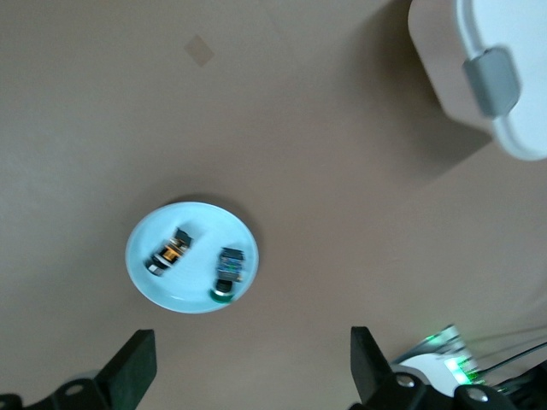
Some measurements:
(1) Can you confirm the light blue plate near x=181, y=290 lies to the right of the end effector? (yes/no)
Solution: No
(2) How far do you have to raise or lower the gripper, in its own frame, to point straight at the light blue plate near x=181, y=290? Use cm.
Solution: The gripper should go 10 centimetres down.
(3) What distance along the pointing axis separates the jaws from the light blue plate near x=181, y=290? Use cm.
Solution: 34 centimetres or so.
